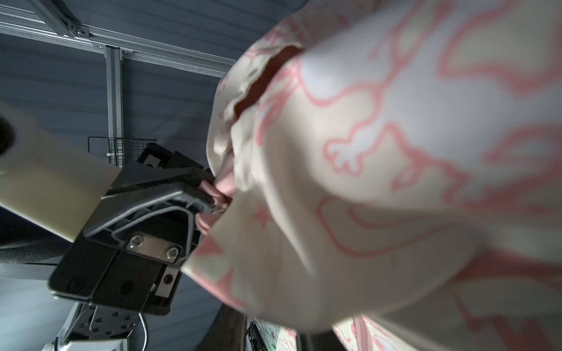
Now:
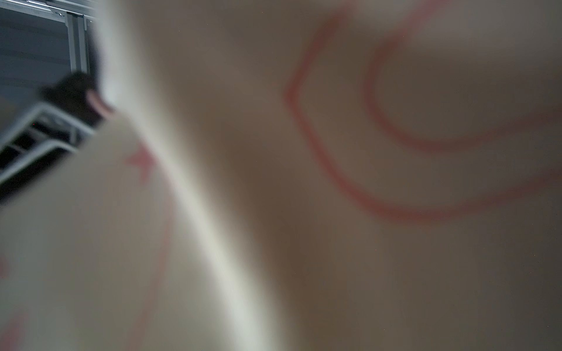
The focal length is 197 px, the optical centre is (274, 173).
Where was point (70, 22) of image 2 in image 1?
[107, 54]
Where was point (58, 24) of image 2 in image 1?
[97, 56]
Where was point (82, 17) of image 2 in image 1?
[117, 49]
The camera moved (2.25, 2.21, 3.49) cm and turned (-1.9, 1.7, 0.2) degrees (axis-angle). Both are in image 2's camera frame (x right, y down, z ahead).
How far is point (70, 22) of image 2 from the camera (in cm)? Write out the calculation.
Match in image 1: (107, 54)
Lens distortion: small, but non-square pixels can throw off triangulation
Estimated depth ≈ 46.3 cm
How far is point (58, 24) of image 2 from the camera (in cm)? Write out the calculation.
Match in image 1: (97, 56)
Lens distortion: small, but non-square pixels can throw off triangulation
Estimated depth ≈ 46.5 cm
